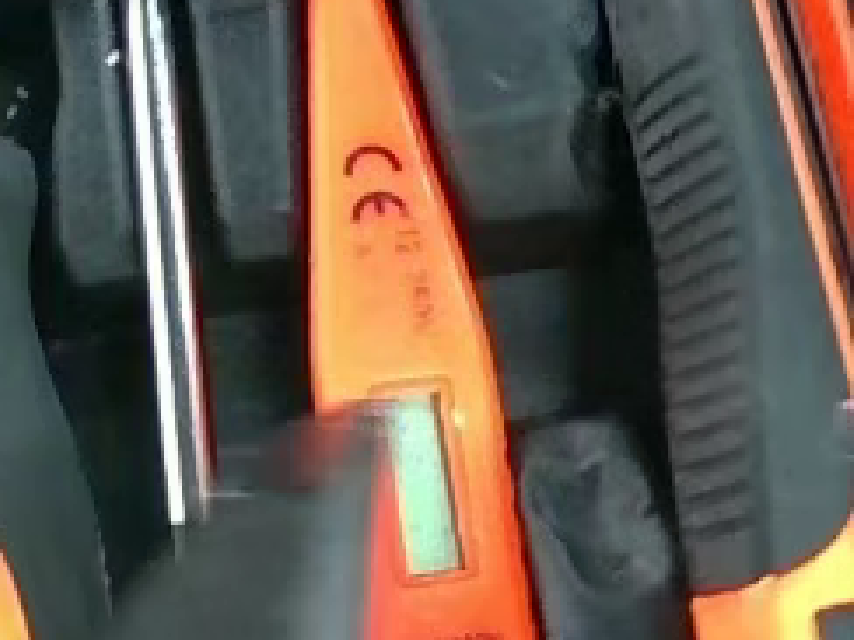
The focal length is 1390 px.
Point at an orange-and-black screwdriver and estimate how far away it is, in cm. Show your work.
Pixel: (757, 313)
Opposite edges: (656, 259), (836, 231)
Size in pixels = sqrt((836 - 656)**2 + (259 - 231)**2) = 182 px
Real size ~ 1.6 cm
Depth = focal length * real size / size in pixels = 1390 * 1.6 / 182 = 12.2 cm
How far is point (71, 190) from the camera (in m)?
0.132
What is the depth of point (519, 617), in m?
0.122
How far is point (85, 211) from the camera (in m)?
0.131
